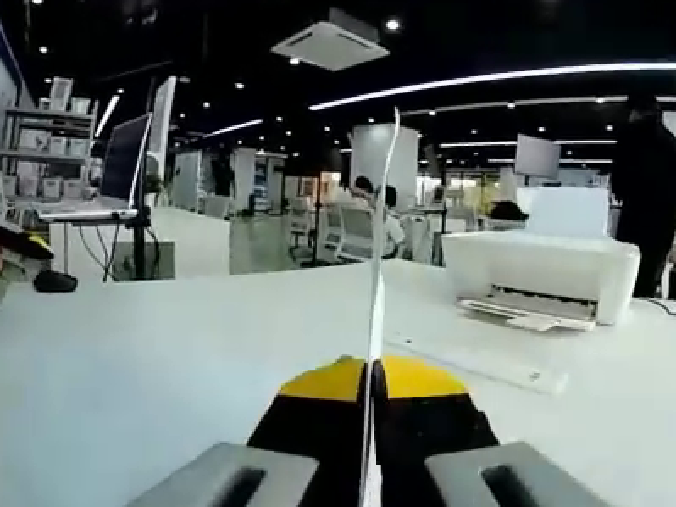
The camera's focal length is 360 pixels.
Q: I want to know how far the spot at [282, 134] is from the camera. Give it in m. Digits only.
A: 4.86
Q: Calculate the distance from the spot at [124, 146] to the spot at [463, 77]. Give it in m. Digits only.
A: 3.92
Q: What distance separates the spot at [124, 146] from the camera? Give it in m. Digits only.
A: 0.83
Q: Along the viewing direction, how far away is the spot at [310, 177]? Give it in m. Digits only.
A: 4.87
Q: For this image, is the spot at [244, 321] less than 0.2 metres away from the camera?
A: No.
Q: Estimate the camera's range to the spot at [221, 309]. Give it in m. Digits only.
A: 0.61
